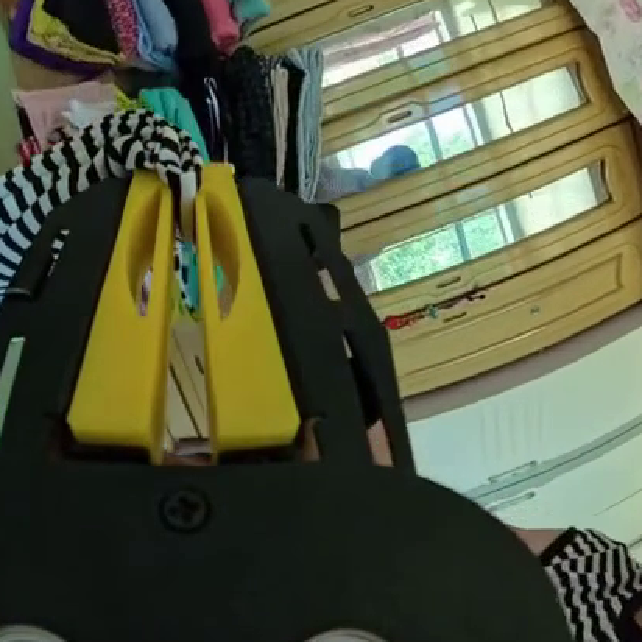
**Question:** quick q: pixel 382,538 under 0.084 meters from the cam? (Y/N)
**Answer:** Y

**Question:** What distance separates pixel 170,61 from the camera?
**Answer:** approx. 1.372 meters

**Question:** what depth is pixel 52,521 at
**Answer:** approx. 0.049 meters

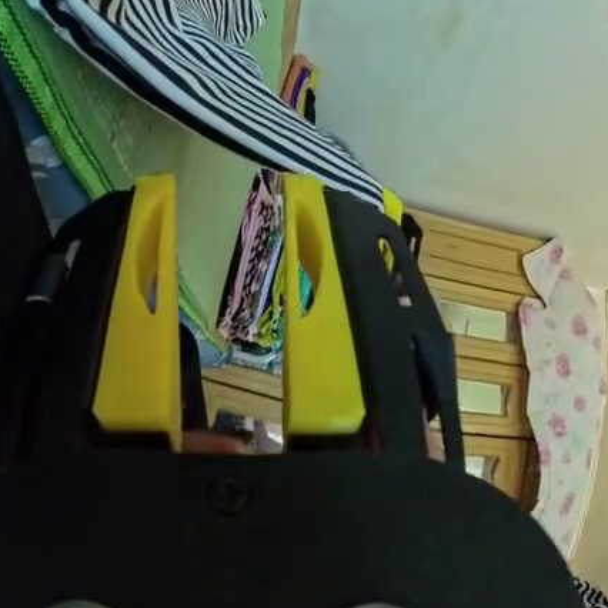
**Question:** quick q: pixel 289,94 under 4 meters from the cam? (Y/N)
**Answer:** Y

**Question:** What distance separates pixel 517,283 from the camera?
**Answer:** approx. 2.753 meters

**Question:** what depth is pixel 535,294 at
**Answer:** approx. 2.736 meters

